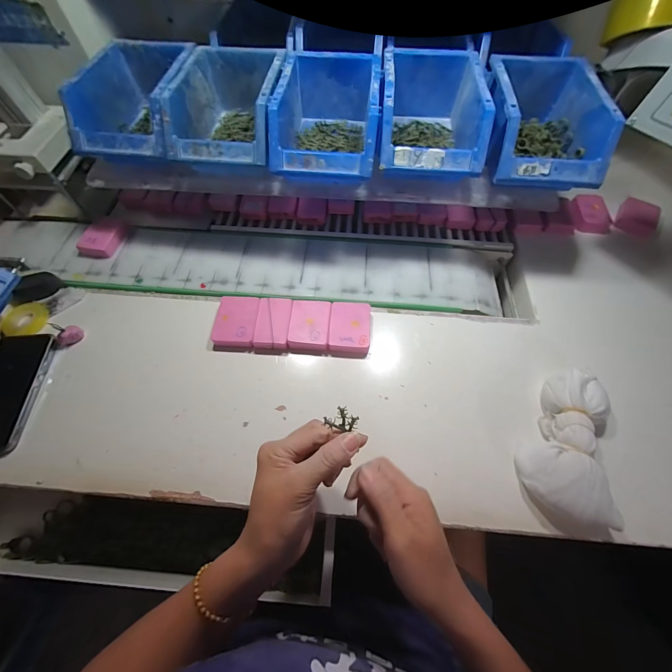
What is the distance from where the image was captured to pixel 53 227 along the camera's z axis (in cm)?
49.2

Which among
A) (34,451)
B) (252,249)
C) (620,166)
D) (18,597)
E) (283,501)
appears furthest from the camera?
(18,597)

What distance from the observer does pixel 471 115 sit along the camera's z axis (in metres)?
0.371

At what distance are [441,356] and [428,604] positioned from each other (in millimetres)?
256

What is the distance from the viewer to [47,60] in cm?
46.2

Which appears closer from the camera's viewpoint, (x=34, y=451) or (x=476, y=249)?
(x=34, y=451)

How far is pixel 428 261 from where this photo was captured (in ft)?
1.519

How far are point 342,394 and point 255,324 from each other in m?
0.145

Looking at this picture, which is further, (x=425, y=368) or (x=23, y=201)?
(x=23, y=201)

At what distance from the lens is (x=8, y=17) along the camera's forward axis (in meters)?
0.398

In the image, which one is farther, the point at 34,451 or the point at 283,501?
the point at 34,451

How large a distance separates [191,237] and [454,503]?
51.8 centimetres

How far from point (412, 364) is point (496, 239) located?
0.897ft

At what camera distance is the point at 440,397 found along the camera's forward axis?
14.74 inches

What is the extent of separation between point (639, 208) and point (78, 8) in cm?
88.6

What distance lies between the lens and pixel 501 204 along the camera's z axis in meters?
0.386

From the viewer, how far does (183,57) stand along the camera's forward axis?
38.4cm

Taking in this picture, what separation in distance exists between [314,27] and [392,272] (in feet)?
1.380

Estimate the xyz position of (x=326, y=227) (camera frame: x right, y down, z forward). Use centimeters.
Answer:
(-1.6, -18.1, 50.7)

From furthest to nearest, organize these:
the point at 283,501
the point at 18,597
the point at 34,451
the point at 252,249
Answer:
the point at 18,597 > the point at 252,249 > the point at 34,451 > the point at 283,501

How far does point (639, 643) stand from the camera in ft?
2.336

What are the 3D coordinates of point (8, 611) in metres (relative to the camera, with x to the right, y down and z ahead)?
(-0.878, 0.739, 0.814)

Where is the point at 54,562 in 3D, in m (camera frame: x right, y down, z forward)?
(-0.343, 0.277, 0.370)
